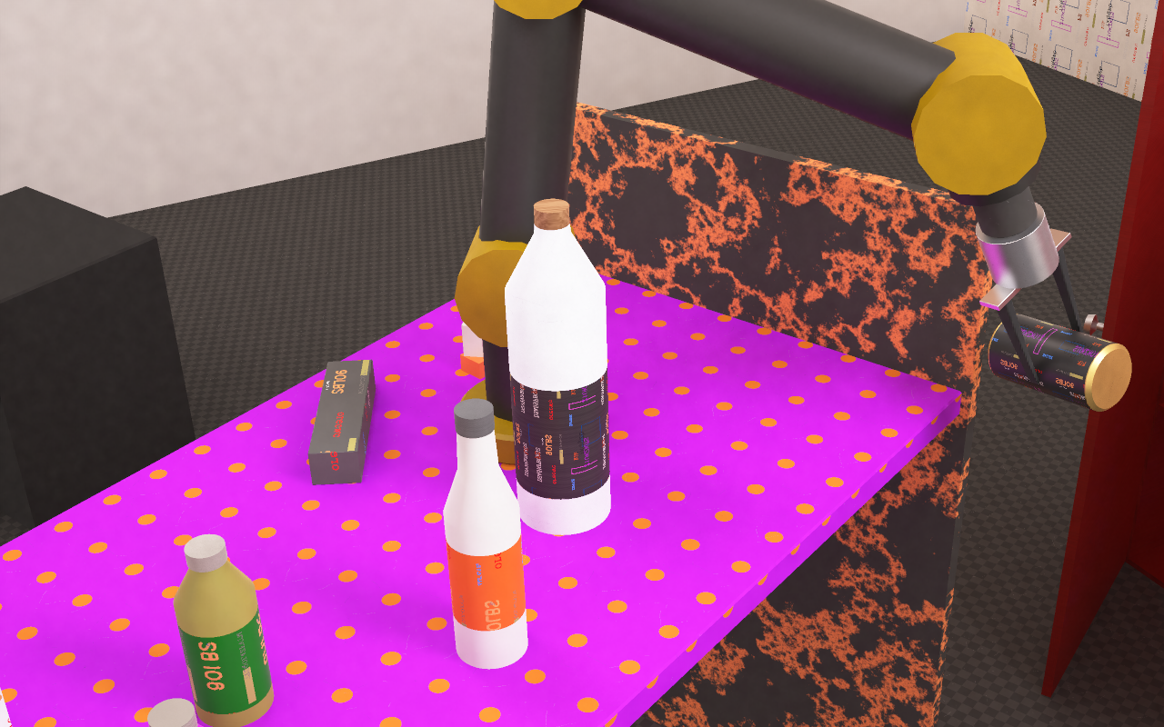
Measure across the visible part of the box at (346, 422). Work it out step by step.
Actual span ≈ 5.5 cm
Endpoints: (316, 418), (369, 426)
Span in the image = √((369 − 316)² + (426 − 418)²) = 54 px
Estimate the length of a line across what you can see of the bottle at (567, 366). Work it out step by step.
Actual span ≈ 8.6 cm
Endpoints: (509, 368), (607, 365)
Span in the image = √((607 − 509)² + (368 − 365)²) = 98 px
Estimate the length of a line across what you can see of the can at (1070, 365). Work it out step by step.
Actual span ≈ 13.2 cm
Endpoints: (991, 339), (1128, 384)
Span in the image = √((1128 − 991)² + (384 − 339)²) = 144 px
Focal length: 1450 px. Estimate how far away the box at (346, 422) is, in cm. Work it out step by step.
Depth = focal length × actual span / span in the image = 1450 × 5.5 / 54 = 147.7 cm
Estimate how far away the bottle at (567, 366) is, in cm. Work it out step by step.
Depth = focal length × actual span / span in the image = 1450 × 8.6 / 98 = 127.2 cm
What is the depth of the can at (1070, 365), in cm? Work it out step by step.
Depth = focal length × actual span / span in the image = 1450 × 13.2 / 144 = 132.9 cm
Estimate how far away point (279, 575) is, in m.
1.29
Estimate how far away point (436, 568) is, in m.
1.30
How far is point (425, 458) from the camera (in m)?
1.45
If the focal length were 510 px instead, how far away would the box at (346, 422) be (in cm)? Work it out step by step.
Depth = focal length × actual span / span in the image = 510 × 5.5 / 54 = 51.9 cm
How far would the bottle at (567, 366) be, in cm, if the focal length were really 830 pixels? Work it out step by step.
Depth = focal length × actual span / span in the image = 830 × 8.6 / 98 = 72.8 cm
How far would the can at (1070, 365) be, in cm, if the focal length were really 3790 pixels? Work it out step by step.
Depth = focal length × actual span / span in the image = 3790 × 13.2 / 144 = 347.4 cm
